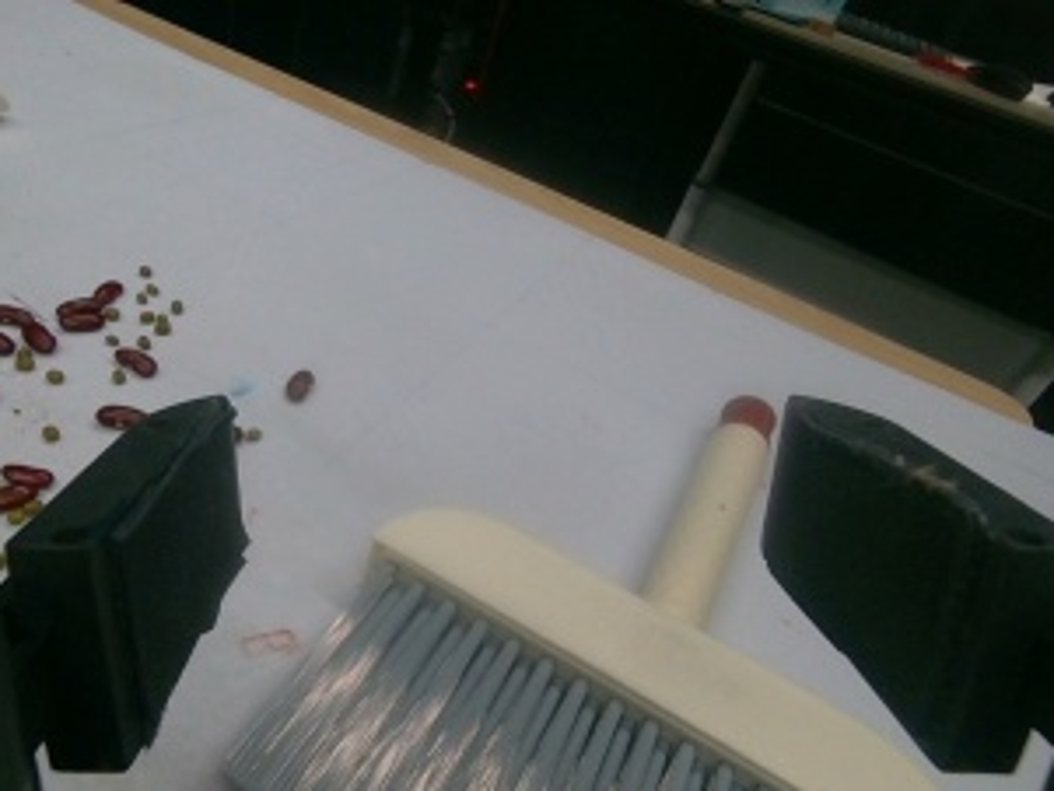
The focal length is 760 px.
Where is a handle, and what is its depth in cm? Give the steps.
Position in the image: (719, 491)
Endpoints: (686, 495), (744, 519)
Span in pixels = √((744 - 686)² + (519 - 495)²) = 63 px
Actual span ≈ 2.1 cm
Distance = focal length · actual span / span in pixels = 760 · 2.1 / 63 = 25.3 cm
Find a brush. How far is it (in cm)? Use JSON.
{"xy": [512, 705], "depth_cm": 19.2}
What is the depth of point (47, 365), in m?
0.258
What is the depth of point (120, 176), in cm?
37.9
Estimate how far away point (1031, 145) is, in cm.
97.7
